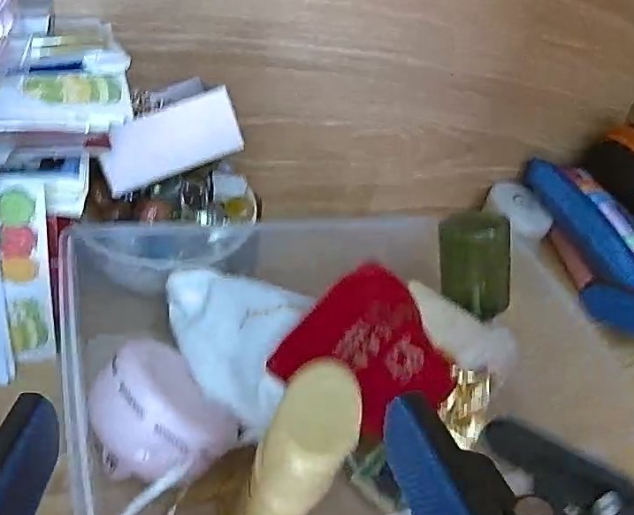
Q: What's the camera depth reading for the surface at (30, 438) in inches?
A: Looks like 3.4 inches.
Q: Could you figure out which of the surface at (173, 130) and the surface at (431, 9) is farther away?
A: The farther one is the surface at (431, 9).
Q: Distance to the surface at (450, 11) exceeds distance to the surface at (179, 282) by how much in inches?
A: It's 3.9 inches farther away.
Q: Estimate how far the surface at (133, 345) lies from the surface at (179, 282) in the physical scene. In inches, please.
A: It comes to 1.9 inches.
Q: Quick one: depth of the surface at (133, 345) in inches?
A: It's 8.2 inches away.
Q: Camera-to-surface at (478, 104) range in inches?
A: It's roughly 16.3 inches from the lens.
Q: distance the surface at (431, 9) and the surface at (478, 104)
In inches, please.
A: My estimate is 3.9 inches.
